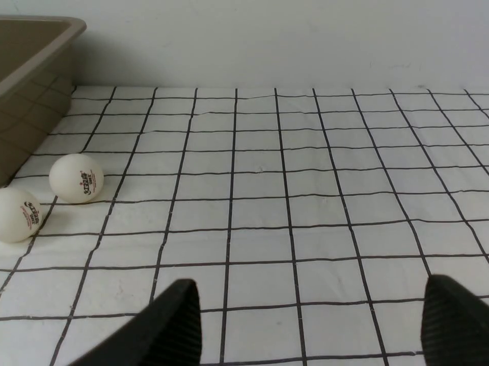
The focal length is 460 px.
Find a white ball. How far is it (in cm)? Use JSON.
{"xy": [76, 177], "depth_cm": 36.4}
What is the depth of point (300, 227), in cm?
36.0
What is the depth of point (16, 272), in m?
0.317
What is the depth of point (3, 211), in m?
0.329
